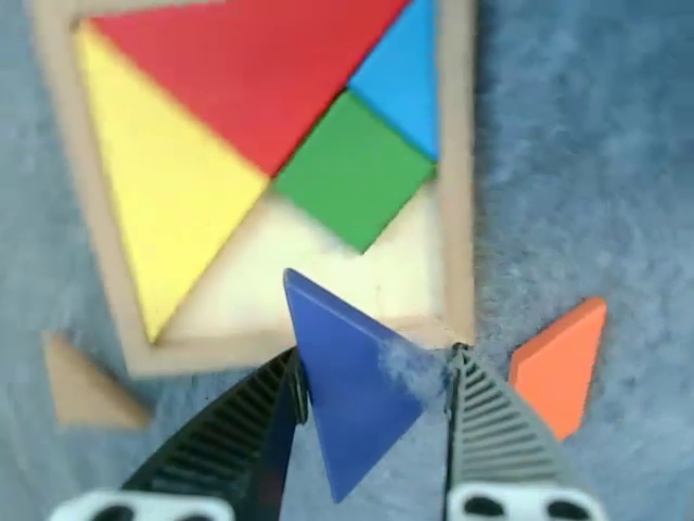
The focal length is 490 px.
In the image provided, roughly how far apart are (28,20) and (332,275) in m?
0.12

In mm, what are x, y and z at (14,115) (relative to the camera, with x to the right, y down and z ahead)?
(-105, -46, 154)

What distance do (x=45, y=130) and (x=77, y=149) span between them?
1.6cm

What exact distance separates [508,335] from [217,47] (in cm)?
13.2

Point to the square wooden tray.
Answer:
(457, 163)

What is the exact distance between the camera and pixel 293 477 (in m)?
0.21

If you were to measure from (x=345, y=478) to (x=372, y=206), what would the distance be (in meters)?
0.08

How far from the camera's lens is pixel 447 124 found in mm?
140

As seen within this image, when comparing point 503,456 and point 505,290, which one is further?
point 505,290

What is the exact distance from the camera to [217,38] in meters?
0.13

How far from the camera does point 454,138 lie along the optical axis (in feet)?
0.46

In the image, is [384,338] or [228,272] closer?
[384,338]

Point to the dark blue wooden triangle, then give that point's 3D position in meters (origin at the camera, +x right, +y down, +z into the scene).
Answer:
(350, 408), at (0.001, 0.036, 0.120)

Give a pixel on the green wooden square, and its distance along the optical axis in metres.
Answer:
(352, 174), 0.146 metres

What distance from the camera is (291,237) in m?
0.16

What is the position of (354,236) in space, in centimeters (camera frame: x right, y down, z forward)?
(0.2, -0.8, 15.4)

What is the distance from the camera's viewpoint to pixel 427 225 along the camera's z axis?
0.16 meters

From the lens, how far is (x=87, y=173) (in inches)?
6.05

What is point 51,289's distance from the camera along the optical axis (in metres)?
0.18
